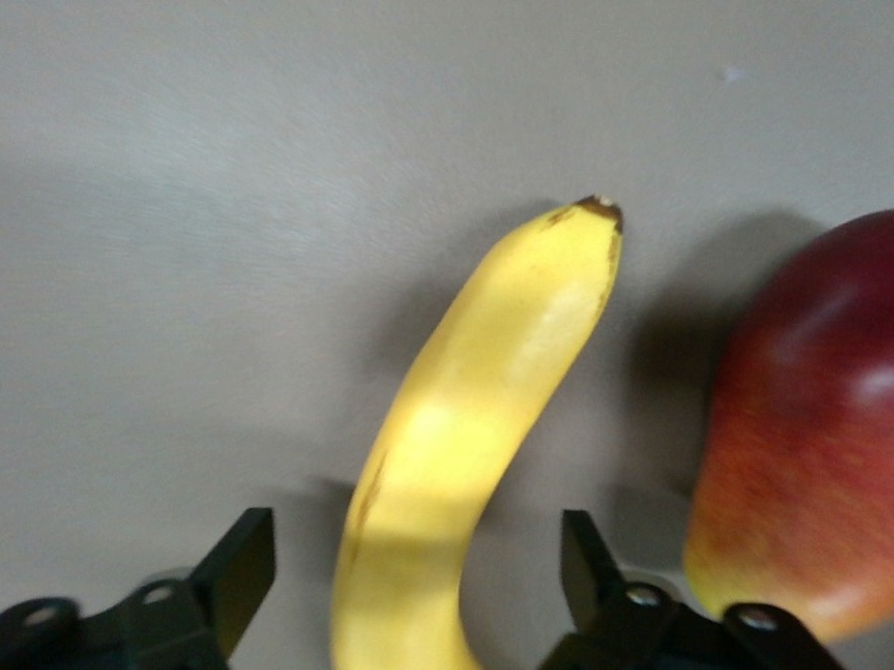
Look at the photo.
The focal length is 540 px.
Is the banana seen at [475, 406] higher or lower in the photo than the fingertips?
higher
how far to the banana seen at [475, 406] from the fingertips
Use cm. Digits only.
5.5
